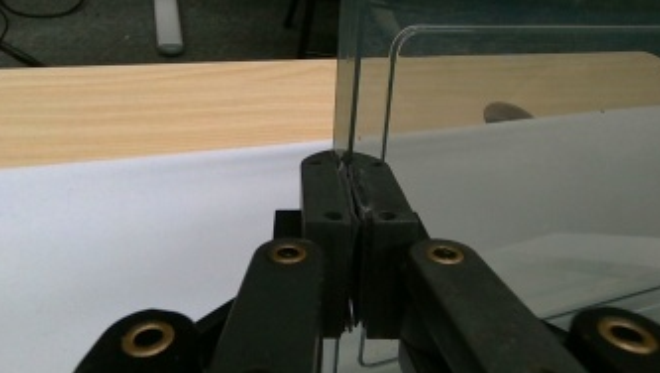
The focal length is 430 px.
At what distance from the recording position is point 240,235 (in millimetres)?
210

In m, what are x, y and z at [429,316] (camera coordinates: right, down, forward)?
(0.016, 0.020, 0.068)

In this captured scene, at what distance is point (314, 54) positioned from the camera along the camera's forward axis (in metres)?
1.366

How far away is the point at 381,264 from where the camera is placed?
84 millimetres

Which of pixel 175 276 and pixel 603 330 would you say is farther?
pixel 175 276

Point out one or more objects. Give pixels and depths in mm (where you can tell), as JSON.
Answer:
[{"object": "wooden table", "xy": [94, 114], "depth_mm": 259}, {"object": "lid", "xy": [536, 151]}]

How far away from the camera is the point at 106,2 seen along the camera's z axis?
127.8 cm

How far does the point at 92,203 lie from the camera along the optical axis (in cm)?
20.2

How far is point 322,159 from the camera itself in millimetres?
117

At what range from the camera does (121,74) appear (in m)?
0.283

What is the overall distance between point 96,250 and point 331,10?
149.6 centimetres

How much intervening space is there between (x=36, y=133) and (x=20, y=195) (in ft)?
0.201

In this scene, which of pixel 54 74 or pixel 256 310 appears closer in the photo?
pixel 256 310

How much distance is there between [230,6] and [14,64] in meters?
0.654

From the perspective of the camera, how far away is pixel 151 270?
189 millimetres

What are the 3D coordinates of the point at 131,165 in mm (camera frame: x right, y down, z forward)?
(-104, -11, 219)

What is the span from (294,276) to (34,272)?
16.4cm

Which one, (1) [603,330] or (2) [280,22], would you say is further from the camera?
(2) [280,22]
